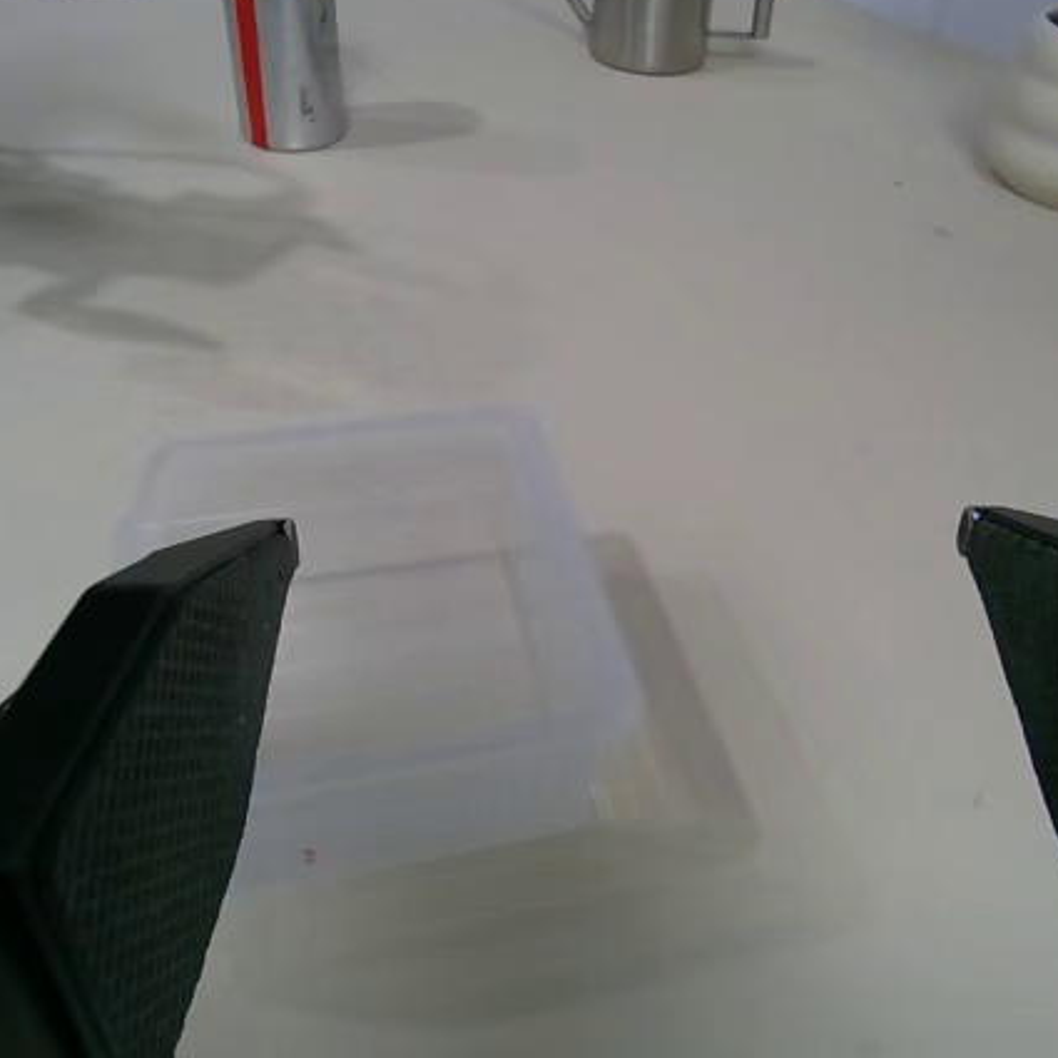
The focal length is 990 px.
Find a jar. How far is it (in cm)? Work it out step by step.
Location: (282, 11)
Endpoints: (224, 19), (333, 8)
Size in pixels = √((333 - 224)² + (19 - 8)²) = 110 px
True size ≈ 4.9 cm
Distance = focal length · true size / size in pixels = 990 · 4.9 / 110 = 44.1 cm
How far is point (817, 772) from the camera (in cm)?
23.0
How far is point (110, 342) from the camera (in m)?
0.344
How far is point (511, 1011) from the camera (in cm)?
18.0
